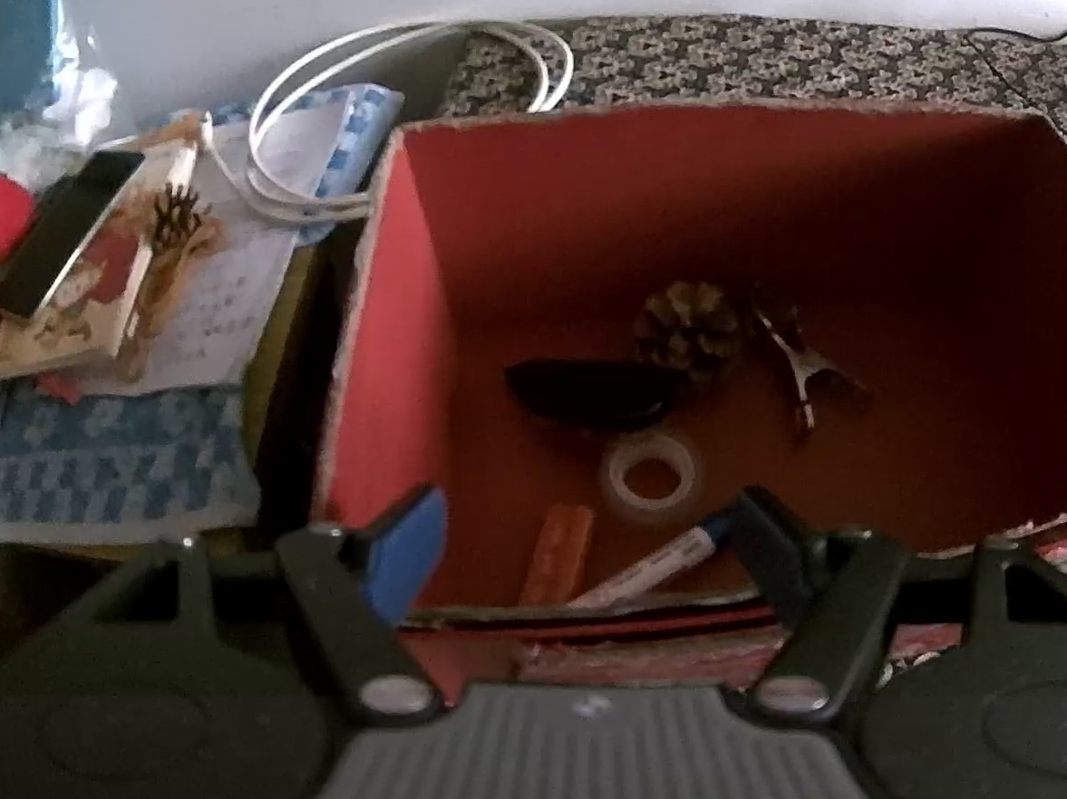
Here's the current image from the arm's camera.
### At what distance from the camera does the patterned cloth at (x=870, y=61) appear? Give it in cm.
Approximately 49.6cm.

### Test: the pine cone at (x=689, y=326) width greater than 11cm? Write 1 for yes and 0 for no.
0

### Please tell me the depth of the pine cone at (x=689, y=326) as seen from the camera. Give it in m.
About 0.285m.

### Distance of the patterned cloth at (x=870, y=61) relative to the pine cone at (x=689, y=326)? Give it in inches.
My estimate is 14.2in.

